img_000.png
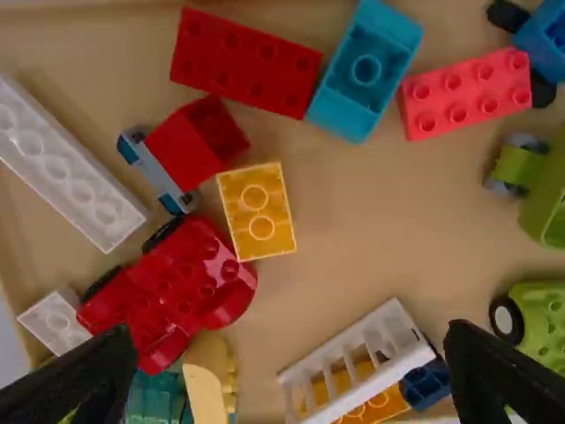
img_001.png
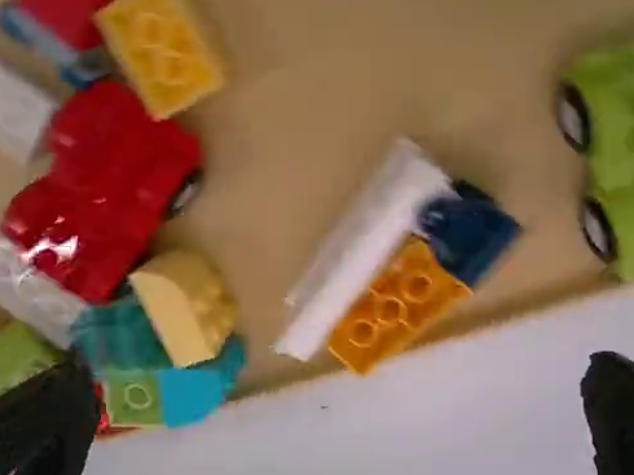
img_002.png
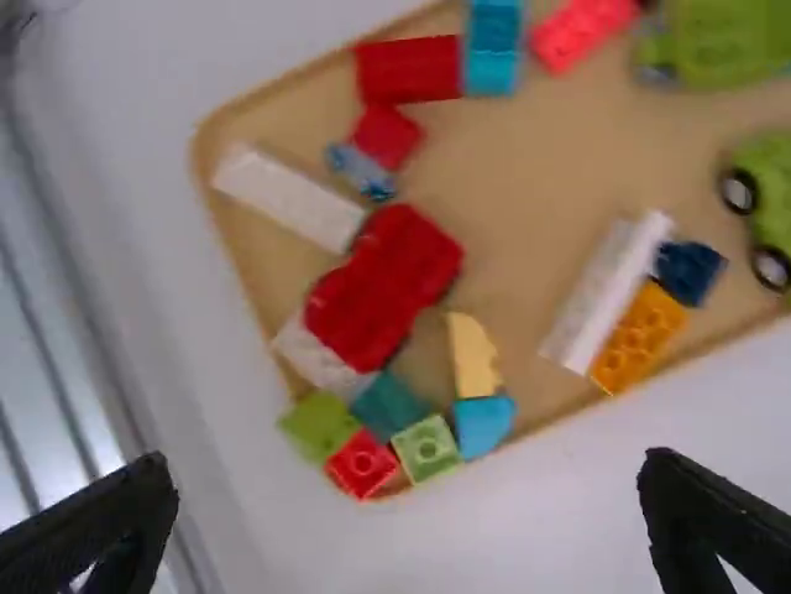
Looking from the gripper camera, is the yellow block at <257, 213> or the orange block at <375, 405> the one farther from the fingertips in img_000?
The orange block
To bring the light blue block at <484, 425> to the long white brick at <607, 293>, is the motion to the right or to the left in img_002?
Right
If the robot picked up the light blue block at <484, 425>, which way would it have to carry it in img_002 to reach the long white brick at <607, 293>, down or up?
Up
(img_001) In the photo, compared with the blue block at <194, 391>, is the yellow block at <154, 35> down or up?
Up
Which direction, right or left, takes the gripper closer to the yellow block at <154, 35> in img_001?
Left
